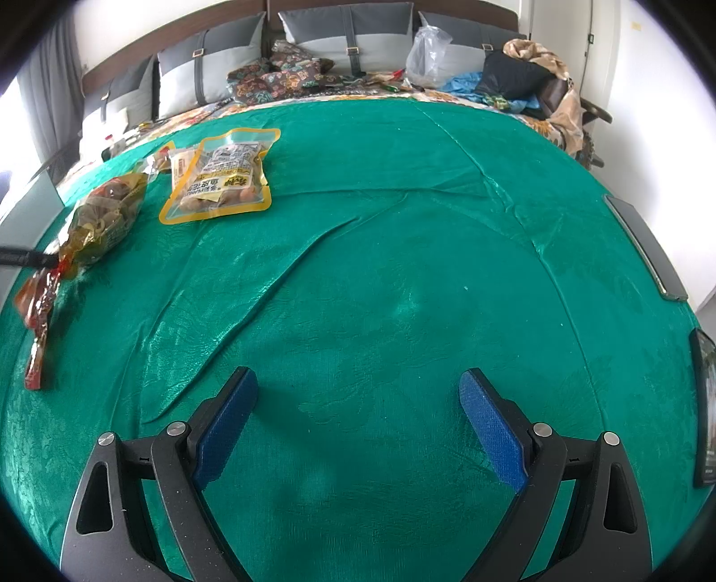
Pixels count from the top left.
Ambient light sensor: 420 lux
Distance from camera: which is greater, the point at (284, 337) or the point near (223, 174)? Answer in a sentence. Of the point at (284, 337) and the point near (223, 174), the one sitting further away is the point near (223, 174).
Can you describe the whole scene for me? Two gripper fingers with blue pads reach over a wide green covering with some creases in it. Plastic food packaging lies toward the left, and dark flat devices sit along the right edge. At the back are grey cushions with straps, along with some patterned fabric and a clear plastic bag.
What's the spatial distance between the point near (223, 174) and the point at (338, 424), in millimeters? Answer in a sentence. The segment joining the point near (223, 174) and the point at (338, 424) has a length of 207 mm.
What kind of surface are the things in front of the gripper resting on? They are resting on a green, slightly wrinkled sheet or cloth.
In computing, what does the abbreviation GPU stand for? Graphics processing unit
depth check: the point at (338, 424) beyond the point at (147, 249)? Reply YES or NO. NO
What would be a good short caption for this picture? Robot gripper above a green-covered surface
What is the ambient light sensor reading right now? The ambient light sensor reads 420 lux.
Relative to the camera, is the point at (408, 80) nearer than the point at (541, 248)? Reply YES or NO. NO
